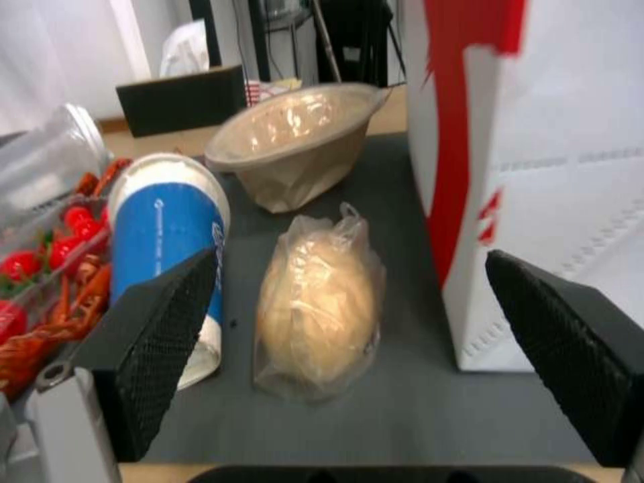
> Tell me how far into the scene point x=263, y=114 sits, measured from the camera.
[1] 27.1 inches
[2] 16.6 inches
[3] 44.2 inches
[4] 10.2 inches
2
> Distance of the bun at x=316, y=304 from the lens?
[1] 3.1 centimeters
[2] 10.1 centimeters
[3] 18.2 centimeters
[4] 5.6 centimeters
3
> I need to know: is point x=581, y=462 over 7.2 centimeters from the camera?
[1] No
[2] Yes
2
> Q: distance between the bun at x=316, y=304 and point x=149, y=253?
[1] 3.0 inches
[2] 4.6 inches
2
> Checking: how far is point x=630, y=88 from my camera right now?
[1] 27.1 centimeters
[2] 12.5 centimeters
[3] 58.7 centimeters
2
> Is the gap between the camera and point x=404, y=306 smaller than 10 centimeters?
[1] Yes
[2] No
2
